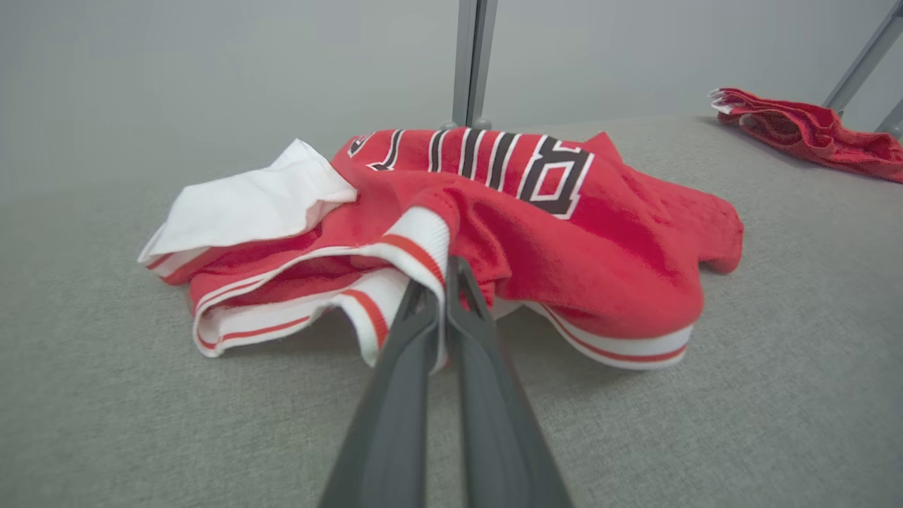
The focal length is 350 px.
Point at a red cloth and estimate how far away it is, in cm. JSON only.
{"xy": [810, 130], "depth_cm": 33.5}
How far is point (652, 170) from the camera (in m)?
0.332
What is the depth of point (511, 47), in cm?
58.6
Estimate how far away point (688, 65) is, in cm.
70.6
